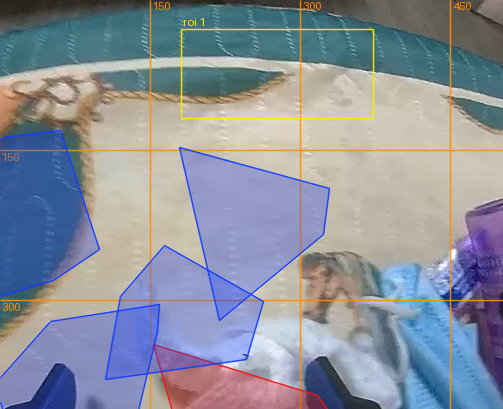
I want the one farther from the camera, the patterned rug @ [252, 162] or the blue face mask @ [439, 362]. The patterned rug.
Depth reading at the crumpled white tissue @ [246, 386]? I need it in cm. 10.2 cm.
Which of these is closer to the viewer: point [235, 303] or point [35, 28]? Point [235, 303].
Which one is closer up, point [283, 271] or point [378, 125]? Point [283, 271].
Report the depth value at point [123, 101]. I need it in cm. 16.4 cm.
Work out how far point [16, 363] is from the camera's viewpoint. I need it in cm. 11.5 cm.
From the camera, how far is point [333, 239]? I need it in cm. 16.2 cm.
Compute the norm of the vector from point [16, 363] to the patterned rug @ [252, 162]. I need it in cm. 13.2 cm.
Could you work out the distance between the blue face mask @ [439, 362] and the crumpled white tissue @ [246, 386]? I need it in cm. 7.6 cm.
